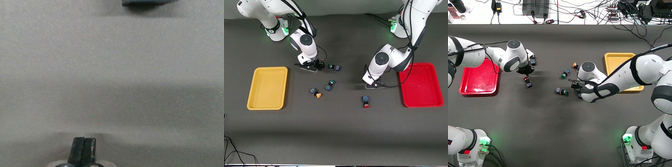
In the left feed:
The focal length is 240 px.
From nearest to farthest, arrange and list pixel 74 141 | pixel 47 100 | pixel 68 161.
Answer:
pixel 68 161, pixel 74 141, pixel 47 100

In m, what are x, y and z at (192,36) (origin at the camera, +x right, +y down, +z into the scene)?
(0.058, -0.034, 0.172)

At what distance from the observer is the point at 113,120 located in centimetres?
18.1

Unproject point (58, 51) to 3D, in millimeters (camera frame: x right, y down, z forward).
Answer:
(-39, -24, 168)

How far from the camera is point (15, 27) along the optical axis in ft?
0.534

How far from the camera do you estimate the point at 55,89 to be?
174mm

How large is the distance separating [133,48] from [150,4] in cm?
3.3

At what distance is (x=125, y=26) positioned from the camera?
0.168 meters

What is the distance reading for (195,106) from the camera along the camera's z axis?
183 mm

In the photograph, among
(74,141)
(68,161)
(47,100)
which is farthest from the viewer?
(47,100)

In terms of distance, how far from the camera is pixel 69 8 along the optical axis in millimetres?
163

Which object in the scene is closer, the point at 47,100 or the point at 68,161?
the point at 68,161

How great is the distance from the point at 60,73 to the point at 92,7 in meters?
0.053

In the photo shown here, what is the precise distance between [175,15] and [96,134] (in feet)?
0.350

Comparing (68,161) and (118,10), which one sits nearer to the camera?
(68,161)

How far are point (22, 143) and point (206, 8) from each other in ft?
0.558

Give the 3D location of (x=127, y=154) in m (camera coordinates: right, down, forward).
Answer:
(0.012, 0.056, 0.188)

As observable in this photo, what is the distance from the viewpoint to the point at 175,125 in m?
0.185

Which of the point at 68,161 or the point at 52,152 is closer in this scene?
the point at 68,161

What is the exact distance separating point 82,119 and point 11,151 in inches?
2.44

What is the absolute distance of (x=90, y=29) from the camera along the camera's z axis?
0.546 ft

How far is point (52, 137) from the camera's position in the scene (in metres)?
0.181
